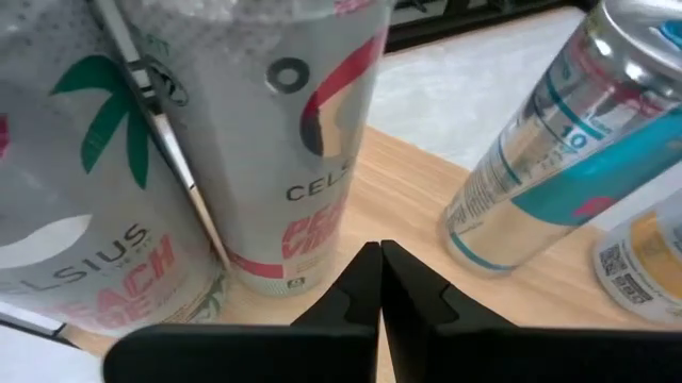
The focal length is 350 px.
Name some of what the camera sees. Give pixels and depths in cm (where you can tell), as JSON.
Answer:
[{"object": "paintbrush", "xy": [161, 128]}, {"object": "teal can", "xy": [565, 150], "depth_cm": 11.8}, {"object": "white can", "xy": [310, 128], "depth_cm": 7.2}]

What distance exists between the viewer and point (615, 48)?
0.098 m

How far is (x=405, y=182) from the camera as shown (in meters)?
0.229

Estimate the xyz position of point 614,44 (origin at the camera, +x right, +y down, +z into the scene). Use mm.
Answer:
(78, -44, 98)

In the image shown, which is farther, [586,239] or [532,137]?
[586,239]

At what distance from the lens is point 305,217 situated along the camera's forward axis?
0.340 ft

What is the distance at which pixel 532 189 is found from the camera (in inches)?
5.37

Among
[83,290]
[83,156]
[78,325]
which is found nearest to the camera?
[83,156]

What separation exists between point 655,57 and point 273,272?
14.1 centimetres

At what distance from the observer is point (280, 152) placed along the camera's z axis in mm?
76

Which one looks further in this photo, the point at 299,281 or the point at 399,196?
the point at 399,196

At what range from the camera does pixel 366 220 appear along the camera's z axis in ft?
0.690

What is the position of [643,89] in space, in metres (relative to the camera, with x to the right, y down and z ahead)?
(0.083, -0.029, 0.095)

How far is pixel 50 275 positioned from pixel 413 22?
1.340 ft

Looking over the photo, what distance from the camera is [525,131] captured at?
0.133 meters

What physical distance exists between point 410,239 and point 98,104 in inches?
6.82

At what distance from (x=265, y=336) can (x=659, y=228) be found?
0.214 metres

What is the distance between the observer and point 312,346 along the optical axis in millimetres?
35
